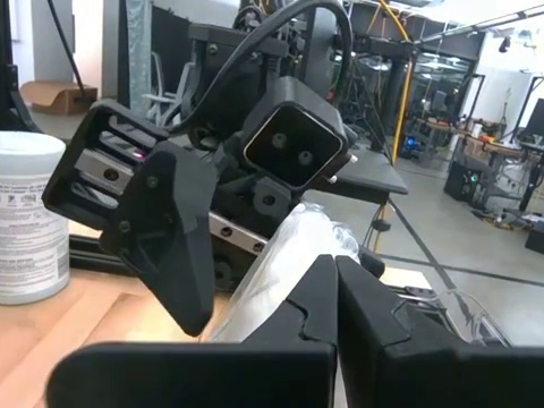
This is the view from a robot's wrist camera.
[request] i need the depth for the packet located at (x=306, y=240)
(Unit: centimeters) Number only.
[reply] 14.0
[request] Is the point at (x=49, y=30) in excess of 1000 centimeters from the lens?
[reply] Nope.
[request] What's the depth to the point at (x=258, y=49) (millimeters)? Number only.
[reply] 235
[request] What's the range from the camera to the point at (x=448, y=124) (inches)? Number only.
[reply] 213.5
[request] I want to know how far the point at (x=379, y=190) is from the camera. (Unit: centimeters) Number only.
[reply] 92.8
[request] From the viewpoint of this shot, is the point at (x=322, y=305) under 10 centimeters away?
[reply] Yep.
